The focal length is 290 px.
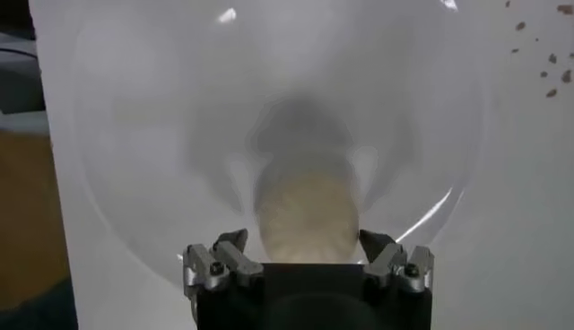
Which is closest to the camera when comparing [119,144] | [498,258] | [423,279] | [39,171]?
[423,279]

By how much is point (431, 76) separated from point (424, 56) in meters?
0.02

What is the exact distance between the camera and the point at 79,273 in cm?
25.4

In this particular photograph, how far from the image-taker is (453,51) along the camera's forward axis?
0.776 feet

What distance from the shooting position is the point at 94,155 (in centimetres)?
23.2

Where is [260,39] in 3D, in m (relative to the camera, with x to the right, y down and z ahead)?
(-0.024, -0.104, 0.239)

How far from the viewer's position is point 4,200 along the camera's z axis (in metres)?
1.00

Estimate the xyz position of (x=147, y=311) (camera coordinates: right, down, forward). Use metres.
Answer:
(-0.126, 0.128, 0.258)

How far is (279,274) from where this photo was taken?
0.511 ft

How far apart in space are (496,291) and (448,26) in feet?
0.77

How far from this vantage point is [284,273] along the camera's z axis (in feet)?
0.52

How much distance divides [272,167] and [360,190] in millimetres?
79

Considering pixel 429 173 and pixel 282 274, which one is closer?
pixel 282 274

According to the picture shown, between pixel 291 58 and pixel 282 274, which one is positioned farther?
pixel 291 58

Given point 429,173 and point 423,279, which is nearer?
point 423,279

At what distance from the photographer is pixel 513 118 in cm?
25.4

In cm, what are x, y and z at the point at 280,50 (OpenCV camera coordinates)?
(-0.8, -9.5, 24.0)

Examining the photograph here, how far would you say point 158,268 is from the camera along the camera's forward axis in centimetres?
24.5

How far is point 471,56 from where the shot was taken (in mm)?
245

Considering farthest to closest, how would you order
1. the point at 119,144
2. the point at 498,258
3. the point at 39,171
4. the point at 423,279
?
the point at 39,171
the point at 498,258
the point at 119,144
the point at 423,279

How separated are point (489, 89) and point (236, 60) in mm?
218

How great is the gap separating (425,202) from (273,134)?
144mm

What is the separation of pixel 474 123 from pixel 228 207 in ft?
0.72
